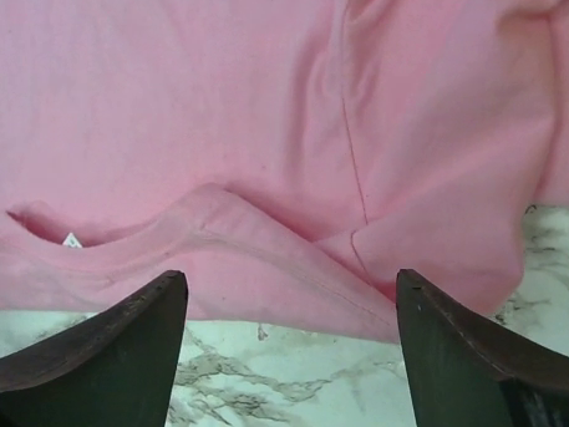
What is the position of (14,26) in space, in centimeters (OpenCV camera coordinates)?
(-19.6, -13.5, 36.2)

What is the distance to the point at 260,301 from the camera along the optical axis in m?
0.264

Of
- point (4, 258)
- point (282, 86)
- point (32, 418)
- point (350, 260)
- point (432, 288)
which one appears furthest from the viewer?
point (4, 258)

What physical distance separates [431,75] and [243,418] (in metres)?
0.229

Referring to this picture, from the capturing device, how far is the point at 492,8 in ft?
0.630

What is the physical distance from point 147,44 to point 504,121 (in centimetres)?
21.4

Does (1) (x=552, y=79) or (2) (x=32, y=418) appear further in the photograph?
(1) (x=552, y=79)

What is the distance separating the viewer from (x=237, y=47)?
0.271 metres

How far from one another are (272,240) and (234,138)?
0.069 metres

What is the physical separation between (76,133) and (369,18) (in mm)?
222

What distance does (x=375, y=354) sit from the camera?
0.254 meters

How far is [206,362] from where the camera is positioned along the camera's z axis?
1.030 feet

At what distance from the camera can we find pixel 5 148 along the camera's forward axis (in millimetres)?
385

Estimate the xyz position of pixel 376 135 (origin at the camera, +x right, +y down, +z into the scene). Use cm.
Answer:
(4.5, -3.8, 23.7)

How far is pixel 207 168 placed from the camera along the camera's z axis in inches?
11.47

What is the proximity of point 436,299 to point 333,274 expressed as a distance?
0.121 meters

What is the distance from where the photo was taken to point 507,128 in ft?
0.661

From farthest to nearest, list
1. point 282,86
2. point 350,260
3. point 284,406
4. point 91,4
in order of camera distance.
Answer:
point 91,4 > point 284,406 > point 282,86 > point 350,260

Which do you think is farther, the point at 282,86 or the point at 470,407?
the point at 282,86

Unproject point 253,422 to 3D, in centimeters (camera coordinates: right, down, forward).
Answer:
(-1.9, 12.9, 30.2)

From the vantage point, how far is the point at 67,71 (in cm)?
34.0

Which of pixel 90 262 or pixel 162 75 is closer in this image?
pixel 162 75

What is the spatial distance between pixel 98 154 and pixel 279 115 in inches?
5.62
